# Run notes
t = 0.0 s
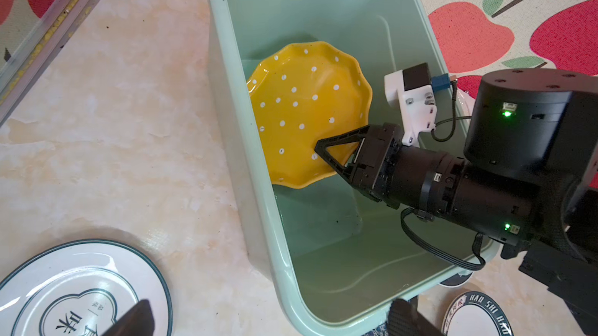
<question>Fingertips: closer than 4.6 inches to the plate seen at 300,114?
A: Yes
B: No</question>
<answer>B</answer>
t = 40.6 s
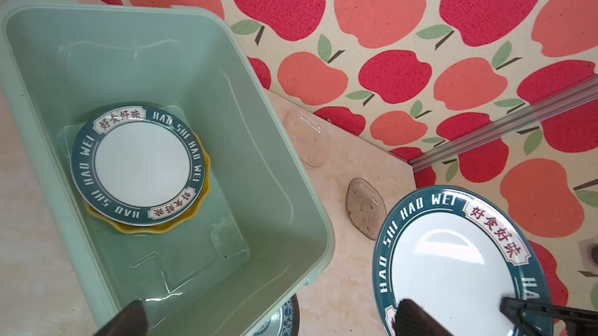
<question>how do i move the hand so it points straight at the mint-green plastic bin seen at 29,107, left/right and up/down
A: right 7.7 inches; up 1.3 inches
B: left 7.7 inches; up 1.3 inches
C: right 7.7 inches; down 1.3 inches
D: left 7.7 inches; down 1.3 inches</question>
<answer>B</answer>
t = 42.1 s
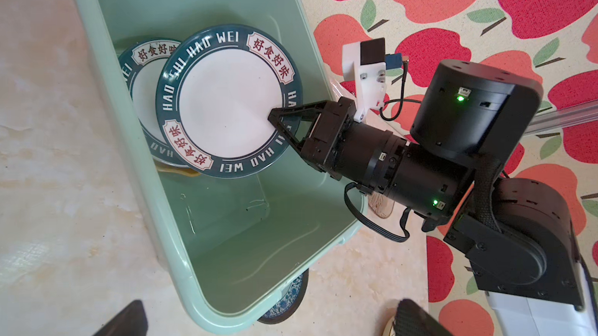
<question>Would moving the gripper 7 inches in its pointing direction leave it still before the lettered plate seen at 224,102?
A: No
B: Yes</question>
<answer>B</answer>
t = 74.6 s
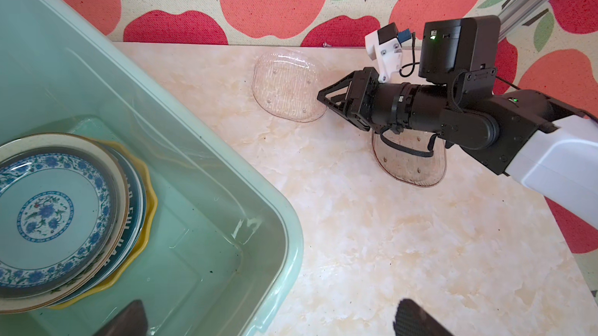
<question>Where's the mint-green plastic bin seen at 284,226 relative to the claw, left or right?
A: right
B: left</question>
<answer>A</answer>
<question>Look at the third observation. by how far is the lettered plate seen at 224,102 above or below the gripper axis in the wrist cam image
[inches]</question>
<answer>up 0.4 inches</answer>
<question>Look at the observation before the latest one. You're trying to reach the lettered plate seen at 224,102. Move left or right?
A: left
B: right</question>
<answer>A</answer>
